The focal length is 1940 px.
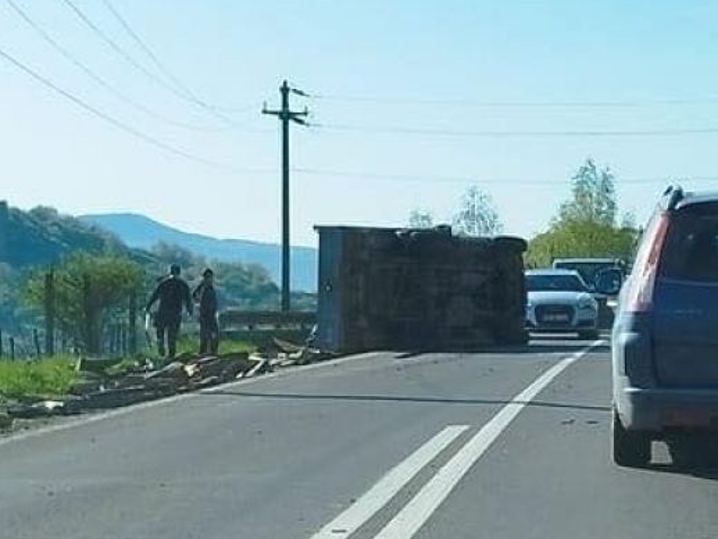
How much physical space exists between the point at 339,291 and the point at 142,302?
22944 mm

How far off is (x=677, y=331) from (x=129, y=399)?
10887 millimetres

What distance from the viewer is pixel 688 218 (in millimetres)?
11790

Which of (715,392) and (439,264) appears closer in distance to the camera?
(715,392)

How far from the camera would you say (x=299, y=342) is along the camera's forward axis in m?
41.7

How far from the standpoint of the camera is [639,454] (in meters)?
12.3

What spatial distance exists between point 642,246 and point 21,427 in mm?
7124

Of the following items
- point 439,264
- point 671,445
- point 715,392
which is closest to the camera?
point 715,392

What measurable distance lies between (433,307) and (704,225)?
23389mm

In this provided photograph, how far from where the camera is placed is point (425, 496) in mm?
11094

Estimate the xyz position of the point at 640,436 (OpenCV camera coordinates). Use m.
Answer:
(1.76, 1.04, 12.05)

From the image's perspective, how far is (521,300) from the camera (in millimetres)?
36632

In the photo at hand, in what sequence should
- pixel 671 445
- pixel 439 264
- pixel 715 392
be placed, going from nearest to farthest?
pixel 715 392 < pixel 671 445 < pixel 439 264

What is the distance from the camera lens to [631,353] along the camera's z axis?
38.0ft

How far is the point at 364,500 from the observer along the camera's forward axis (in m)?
11.0

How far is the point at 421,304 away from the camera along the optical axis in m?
35.0

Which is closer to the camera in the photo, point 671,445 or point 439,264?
point 671,445

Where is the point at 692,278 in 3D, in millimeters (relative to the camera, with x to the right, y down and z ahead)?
(2003, 55, 11597)

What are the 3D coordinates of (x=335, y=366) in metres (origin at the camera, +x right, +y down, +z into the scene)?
(-0.34, 1.43, 28.89)

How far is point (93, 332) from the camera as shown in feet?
123

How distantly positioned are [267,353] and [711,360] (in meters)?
22.7

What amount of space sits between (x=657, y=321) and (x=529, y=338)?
94.8 ft
